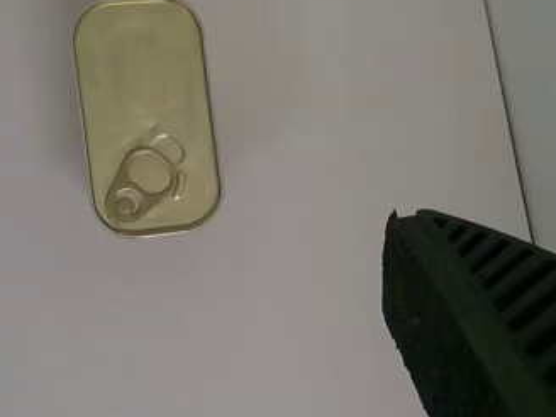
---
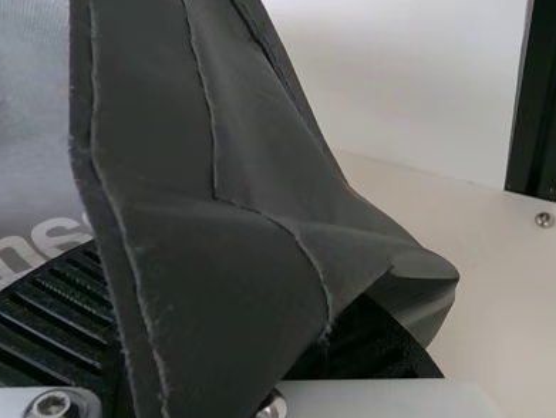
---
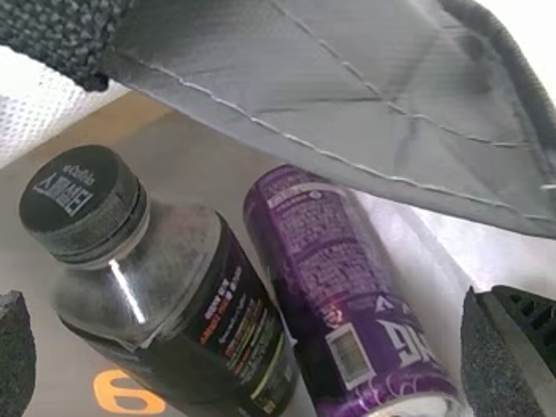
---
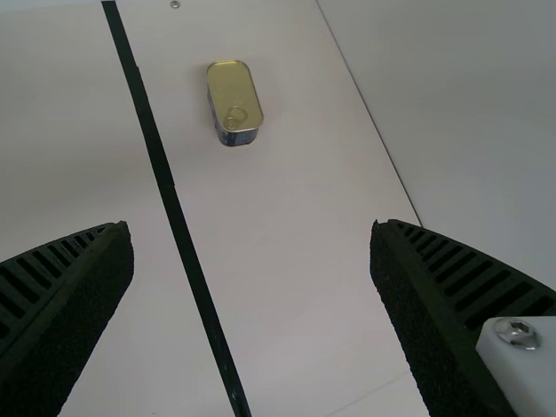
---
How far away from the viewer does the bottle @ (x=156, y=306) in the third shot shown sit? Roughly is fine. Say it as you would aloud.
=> Twenty-three centimetres
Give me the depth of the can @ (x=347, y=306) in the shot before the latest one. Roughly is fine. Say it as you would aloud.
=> Twenty-seven centimetres
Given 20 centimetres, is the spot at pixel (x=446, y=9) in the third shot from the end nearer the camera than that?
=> No
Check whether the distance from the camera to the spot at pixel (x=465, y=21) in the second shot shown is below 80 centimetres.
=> Yes
